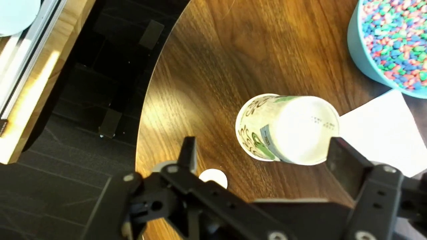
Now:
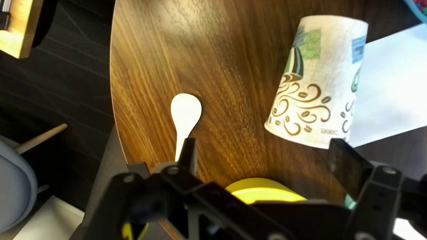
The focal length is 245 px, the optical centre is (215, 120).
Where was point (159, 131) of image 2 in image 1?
hidden
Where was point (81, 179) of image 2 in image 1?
out of view
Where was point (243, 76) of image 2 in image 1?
hidden
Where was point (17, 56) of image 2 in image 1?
[6, 161]
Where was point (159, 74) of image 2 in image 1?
hidden
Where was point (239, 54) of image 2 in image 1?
hidden
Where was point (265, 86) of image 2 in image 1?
hidden
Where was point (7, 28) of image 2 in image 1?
[1, 135]
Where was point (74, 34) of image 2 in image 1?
[47, 141]
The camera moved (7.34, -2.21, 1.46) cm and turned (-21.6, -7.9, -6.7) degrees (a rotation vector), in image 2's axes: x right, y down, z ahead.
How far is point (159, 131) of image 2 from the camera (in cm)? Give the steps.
In image 1: hidden, so can't triangulate
Estimated depth ≈ 32.2 cm
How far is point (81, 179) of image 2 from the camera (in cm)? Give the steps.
In image 1: out of view, so can't triangulate
Estimated depth ≈ 166.9 cm
